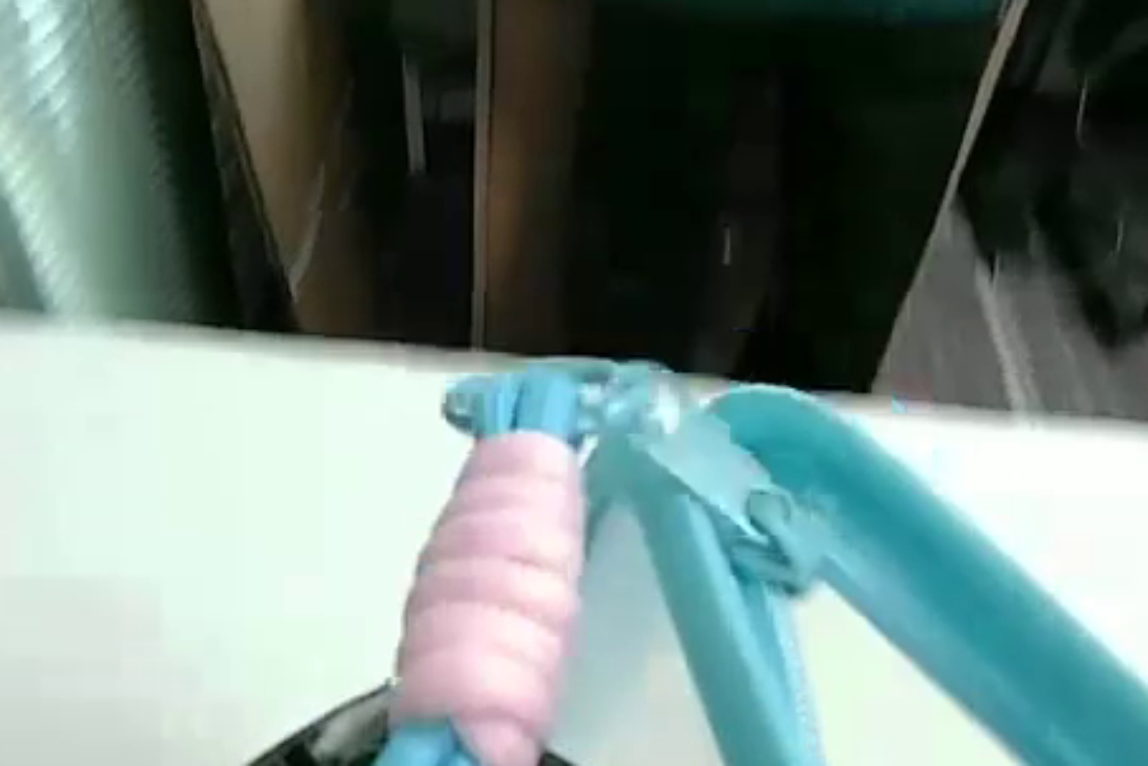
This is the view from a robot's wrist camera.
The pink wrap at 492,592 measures 2 centimeters across.
